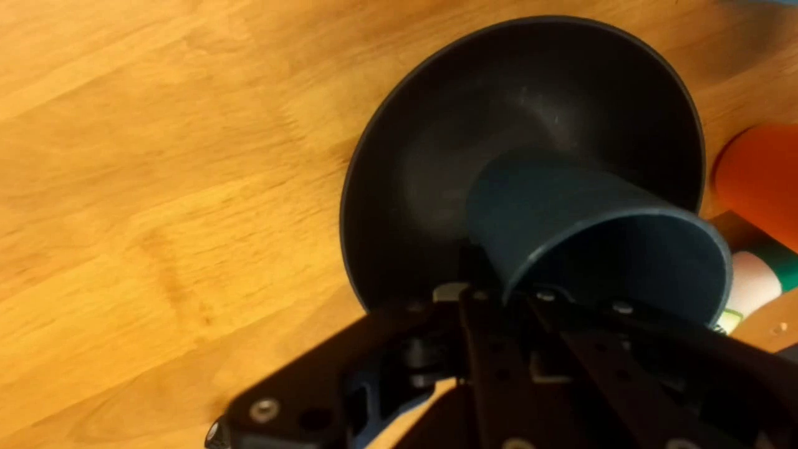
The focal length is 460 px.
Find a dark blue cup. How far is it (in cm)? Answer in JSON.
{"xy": [547, 241], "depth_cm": 12.9}
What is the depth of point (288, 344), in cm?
29.2
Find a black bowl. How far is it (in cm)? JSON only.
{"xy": [547, 85], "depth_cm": 23.1}
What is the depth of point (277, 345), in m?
0.29
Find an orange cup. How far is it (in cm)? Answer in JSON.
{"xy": [757, 164], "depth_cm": 25.5}
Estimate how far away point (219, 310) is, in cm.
27.5
